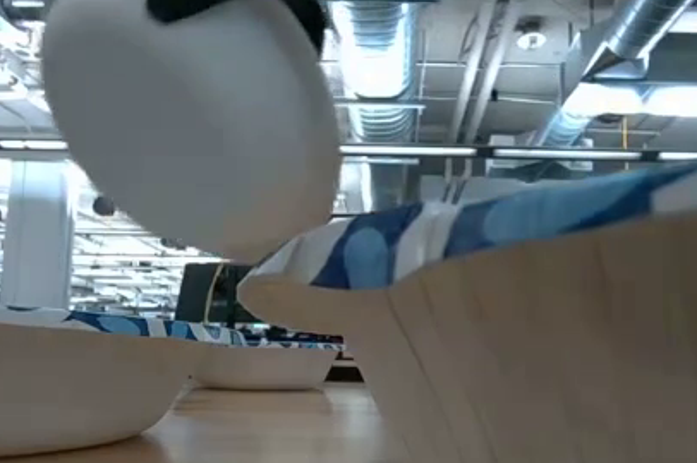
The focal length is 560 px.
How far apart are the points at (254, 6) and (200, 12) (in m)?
0.027
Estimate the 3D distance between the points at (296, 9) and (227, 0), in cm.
4.4
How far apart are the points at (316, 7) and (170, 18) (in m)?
0.106
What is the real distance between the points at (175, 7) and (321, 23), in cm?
10.2
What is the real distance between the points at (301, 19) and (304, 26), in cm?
0.4
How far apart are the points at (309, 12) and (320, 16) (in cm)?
0.6
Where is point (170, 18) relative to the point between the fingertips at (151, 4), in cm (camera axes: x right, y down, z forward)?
0.6, 0.3, 0.5
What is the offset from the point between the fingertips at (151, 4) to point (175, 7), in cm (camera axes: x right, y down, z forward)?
0.9, 0.1, 0.1
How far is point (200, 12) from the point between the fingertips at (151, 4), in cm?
2.0
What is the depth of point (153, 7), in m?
0.224
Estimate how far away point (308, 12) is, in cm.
31.1
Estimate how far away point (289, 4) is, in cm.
26.7
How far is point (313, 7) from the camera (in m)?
0.310
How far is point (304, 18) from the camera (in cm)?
31.6
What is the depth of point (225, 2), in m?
0.240
